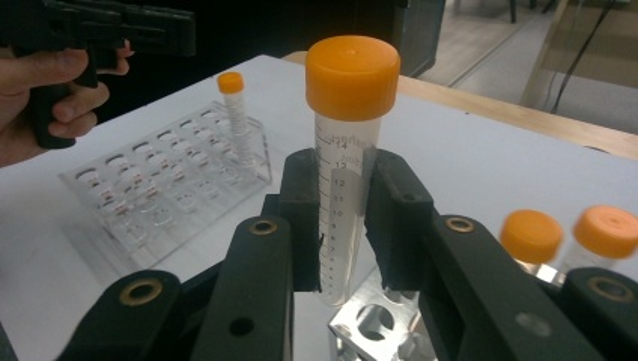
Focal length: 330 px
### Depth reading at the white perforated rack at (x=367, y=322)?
~16.0cm

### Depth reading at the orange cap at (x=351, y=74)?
~6.2cm

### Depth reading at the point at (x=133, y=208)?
~23.9cm

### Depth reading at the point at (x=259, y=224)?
~7.3cm

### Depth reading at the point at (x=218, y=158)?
~28.7cm

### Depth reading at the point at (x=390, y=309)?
~16.5cm

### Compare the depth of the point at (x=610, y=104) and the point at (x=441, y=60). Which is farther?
The point at (x=441, y=60)

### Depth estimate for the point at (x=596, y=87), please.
~190.2cm

